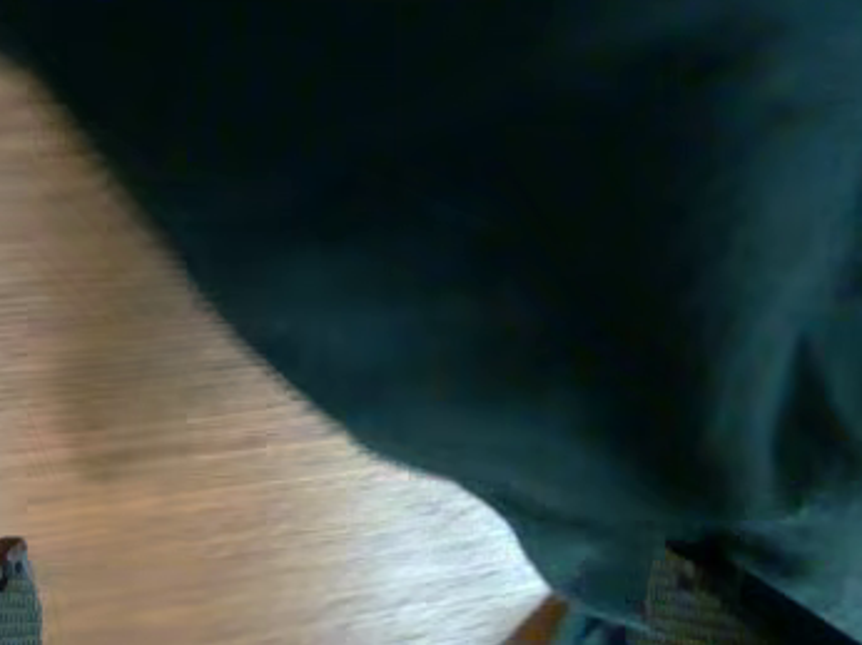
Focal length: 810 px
**Question:** From the end effector's own viewpoint, up or down to point at the navy garment @ (621, 140)? Answer in JSON.
**Answer:** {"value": "up"}

**Question:** Is the gripper going to be short of the navy garment @ (621, 140) even after moving 3cm in the direction it points? Answer in JSON.
**Answer:** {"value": false}

**Question:** L/R offset to the navy garment @ (621, 140) from the tips (cm)? Answer in JSON. Count right as positive.
**Answer:** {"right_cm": 3.2}

